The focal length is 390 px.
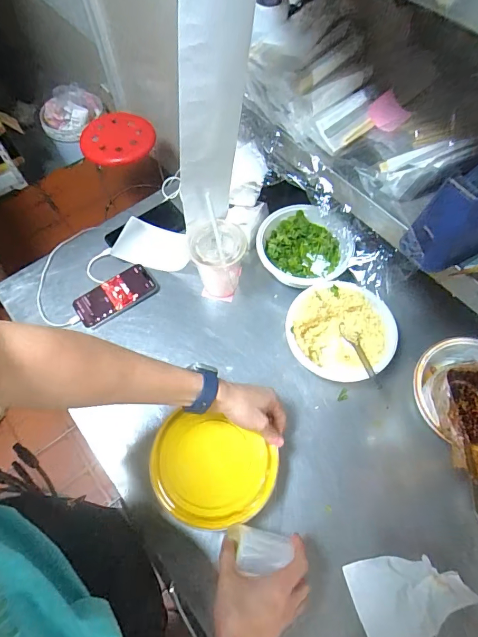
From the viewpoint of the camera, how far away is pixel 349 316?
26.28 inches

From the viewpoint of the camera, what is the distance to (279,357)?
659 mm

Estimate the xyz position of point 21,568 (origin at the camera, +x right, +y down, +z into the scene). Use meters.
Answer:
(-0.162, 0.187, 0.294)

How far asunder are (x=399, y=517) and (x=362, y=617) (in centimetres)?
13.6

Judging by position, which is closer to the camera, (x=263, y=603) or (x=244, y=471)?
(x=263, y=603)

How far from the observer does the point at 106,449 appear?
23.95 inches

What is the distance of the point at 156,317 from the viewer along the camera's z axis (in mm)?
714

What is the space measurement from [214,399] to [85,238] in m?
0.498

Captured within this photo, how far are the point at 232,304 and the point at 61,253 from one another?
1.213 ft

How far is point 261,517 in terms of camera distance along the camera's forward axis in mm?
550

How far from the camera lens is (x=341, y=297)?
0.664 metres

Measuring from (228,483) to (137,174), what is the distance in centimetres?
175.7

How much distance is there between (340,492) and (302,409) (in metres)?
0.128

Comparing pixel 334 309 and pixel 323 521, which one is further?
pixel 334 309

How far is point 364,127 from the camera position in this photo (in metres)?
0.558

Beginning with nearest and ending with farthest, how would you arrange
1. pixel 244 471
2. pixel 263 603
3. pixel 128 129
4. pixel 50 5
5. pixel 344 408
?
pixel 263 603
pixel 244 471
pixel 344 408
pixel 128 129
pixel 50 5

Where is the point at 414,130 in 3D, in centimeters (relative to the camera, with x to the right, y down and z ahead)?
(24.3, -26.0, 54.3)

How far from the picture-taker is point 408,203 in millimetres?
515

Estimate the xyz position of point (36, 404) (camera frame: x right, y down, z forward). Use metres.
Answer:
(-0.194, 0.082, 0.377)

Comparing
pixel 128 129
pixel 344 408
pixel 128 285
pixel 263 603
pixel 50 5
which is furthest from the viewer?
pixel 50 5

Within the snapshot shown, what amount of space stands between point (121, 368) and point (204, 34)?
0.386 metres

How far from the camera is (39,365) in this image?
34.8 centimetres

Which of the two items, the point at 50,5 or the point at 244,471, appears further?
the point at 50,5
